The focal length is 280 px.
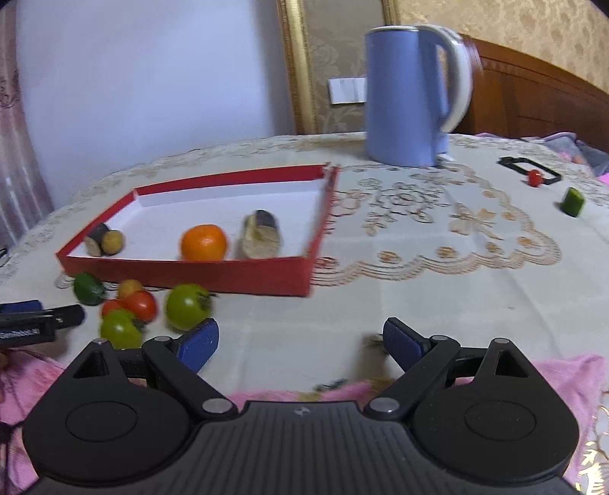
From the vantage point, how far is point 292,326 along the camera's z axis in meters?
0.18

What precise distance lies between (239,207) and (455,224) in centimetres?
24.7

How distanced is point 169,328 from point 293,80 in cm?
86.3

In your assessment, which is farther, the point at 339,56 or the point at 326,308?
the point at 339,56

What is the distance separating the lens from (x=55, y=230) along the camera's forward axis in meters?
0.43

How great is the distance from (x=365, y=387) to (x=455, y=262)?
0.14m

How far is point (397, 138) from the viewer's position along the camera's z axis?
0.40 metres

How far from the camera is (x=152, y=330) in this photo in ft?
0.62

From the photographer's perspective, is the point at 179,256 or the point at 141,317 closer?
the point at 141,317

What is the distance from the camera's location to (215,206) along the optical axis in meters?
0.35

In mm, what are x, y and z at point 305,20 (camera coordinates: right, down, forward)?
(15, -755, 694)

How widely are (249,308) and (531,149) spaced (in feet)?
2.40

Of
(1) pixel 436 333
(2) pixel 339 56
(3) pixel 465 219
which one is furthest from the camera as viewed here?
(2) pixel 339 56

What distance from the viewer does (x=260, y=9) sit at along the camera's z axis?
2.355ft

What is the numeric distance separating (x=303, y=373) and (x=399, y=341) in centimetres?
6.4

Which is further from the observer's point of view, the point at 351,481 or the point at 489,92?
the point at 489,92

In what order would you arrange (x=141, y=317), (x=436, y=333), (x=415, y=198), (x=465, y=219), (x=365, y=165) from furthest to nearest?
(x=365, y=165)
(x=415, y=198)
(x=465, y=219)
(x=141, y=317)
(x=436, y=333)

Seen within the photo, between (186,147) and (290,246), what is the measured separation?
911mm

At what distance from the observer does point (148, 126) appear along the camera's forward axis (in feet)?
2.96

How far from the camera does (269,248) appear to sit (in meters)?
0.24

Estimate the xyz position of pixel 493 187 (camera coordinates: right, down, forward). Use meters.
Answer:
(0.268, -0.093, 0.323)

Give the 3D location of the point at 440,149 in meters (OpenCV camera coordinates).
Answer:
(0.220, -0.165, 0.390)

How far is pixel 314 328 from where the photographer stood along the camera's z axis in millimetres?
179
